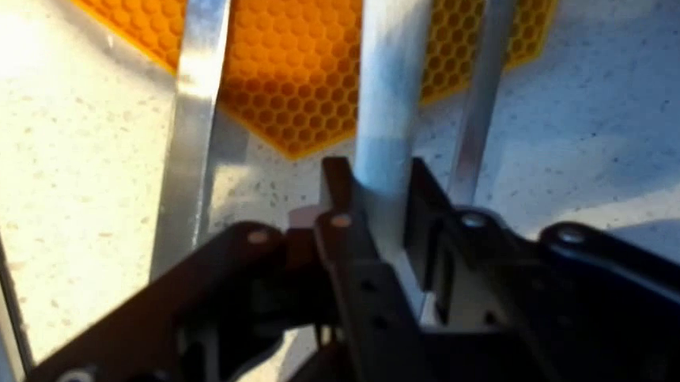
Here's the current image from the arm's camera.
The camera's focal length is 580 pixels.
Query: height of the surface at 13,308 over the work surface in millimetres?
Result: 0 millimetres
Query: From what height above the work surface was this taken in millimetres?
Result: 188 millimetres
